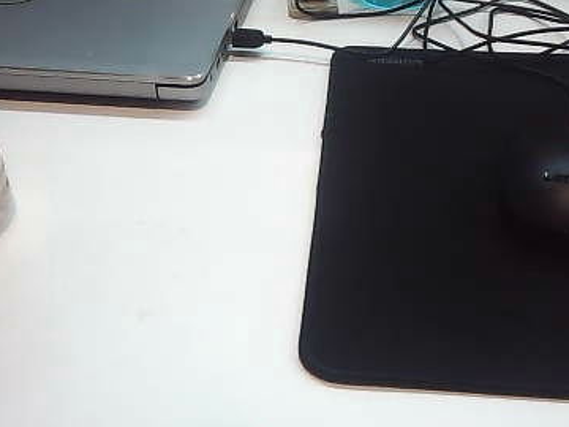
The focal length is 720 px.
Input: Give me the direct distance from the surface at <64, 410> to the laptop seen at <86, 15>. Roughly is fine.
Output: 31 cm.
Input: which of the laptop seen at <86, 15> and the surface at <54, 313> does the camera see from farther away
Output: The laptop seen at <86, 15>.
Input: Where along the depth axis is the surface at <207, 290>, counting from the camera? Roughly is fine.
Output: 31 cm.
